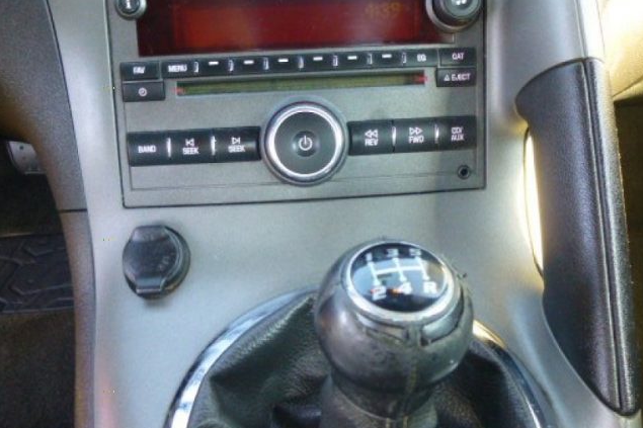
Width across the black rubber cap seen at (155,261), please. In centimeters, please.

3.6 centimeters

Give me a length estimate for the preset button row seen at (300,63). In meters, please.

0.182 meters

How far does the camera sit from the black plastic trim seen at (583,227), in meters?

0.556 meters

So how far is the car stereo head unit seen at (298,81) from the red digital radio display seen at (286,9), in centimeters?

3.7 centimeters

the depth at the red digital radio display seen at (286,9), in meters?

0.591 meters

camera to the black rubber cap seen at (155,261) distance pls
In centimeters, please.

57.4 centimeters

